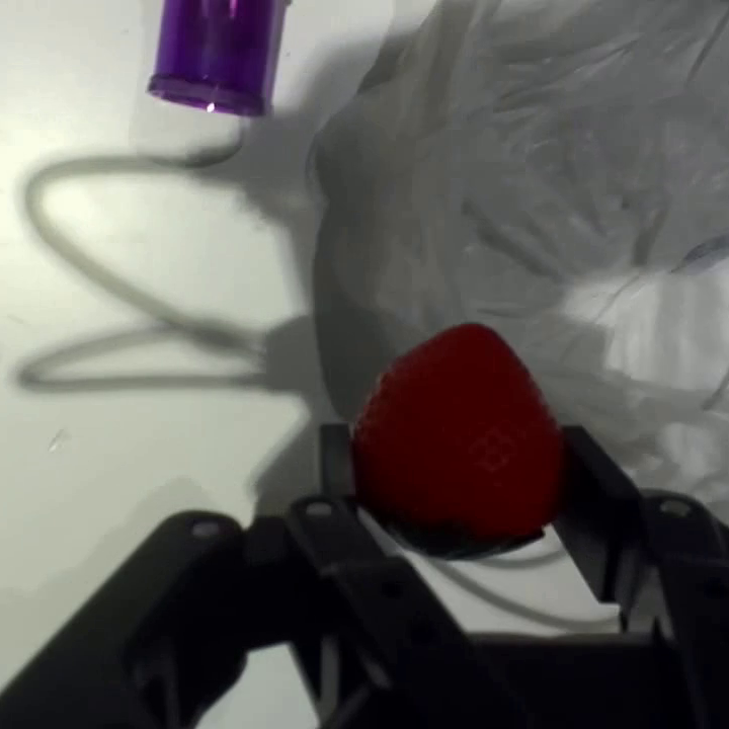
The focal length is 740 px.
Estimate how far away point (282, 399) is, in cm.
35.5
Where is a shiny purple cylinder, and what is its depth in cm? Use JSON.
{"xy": [218, 47], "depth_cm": 27.4}
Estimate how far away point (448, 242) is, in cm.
34.0
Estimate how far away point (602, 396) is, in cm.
37.1
